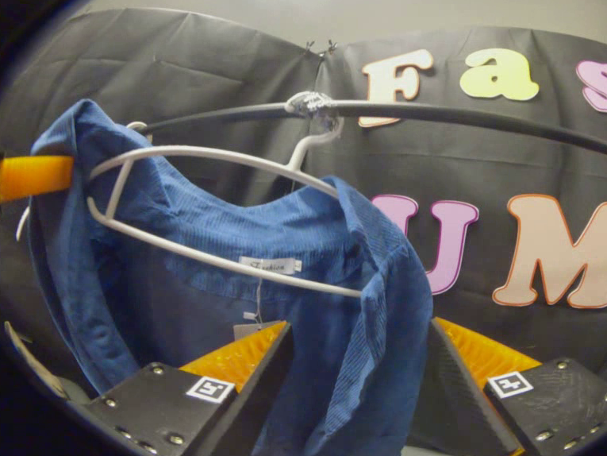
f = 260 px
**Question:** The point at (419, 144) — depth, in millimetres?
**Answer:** 591 mm.

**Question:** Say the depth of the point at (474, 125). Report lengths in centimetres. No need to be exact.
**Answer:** 16 cm.

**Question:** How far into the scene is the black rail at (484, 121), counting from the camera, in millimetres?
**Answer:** 152 mm.

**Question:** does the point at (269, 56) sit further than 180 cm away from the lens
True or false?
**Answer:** False.

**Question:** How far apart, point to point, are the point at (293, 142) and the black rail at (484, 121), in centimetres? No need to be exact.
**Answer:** 77 cm.

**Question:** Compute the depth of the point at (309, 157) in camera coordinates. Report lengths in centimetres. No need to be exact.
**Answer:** 87 cm.

